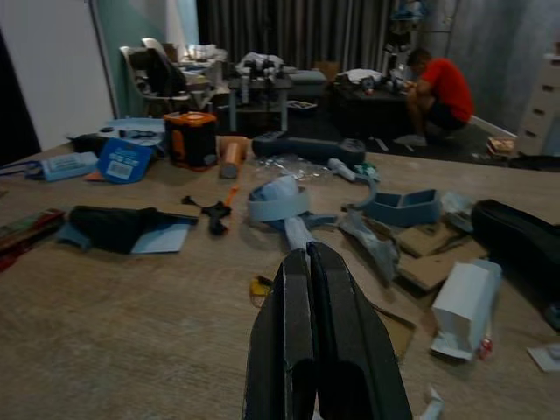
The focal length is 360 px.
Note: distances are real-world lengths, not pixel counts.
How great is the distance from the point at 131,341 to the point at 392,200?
349mm

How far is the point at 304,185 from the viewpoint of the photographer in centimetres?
55.6

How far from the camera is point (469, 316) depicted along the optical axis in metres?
0.28

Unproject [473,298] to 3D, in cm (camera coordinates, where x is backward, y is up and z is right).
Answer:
(-30.0, -7.6, 16.5)

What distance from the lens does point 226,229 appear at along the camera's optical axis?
43.4 centimetres

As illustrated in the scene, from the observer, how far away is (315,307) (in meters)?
0.08

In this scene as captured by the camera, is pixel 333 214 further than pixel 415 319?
Yes

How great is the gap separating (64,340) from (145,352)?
2.77 inches

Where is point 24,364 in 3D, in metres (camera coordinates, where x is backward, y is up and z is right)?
(-0.273, -0.117, -0.190)

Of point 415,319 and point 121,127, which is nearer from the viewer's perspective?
point 415,319

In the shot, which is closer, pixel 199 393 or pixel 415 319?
pixel 199 393

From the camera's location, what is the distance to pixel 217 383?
0.26 metres

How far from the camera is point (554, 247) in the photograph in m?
0.34

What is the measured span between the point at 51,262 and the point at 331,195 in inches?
14.10

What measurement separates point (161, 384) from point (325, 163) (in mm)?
448

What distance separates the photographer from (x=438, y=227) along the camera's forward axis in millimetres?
432

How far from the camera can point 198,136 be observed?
58.2 cm

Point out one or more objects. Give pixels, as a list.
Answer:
- red shirt (443, 84)
